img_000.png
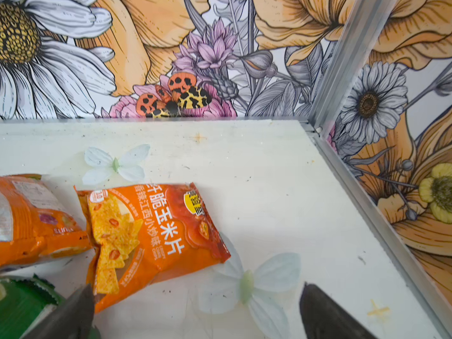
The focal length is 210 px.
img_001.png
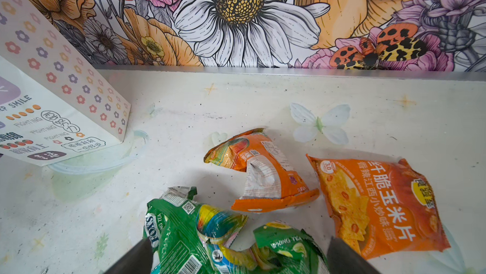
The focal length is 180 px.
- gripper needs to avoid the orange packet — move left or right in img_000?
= right
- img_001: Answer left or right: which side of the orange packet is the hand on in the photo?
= left
